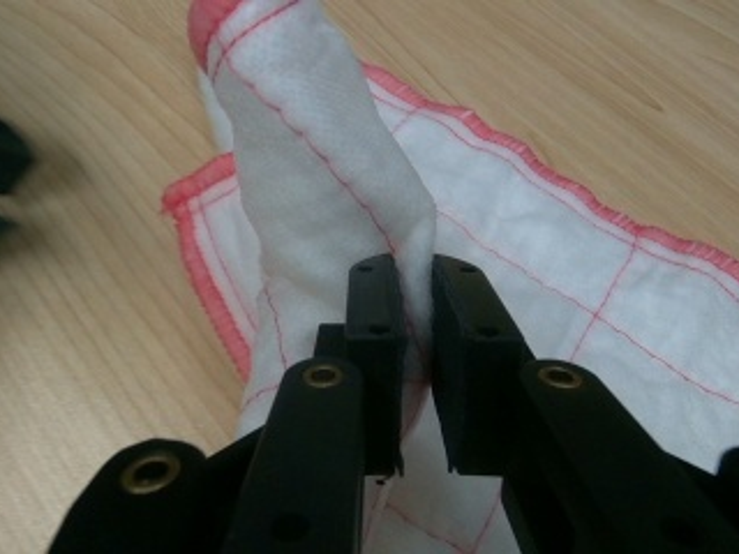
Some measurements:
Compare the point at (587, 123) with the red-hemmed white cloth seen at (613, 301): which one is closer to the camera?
red-hemmed white cloth seen at (613, 301)

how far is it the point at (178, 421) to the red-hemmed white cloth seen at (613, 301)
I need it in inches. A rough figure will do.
5

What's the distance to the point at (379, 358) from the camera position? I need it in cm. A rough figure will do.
8

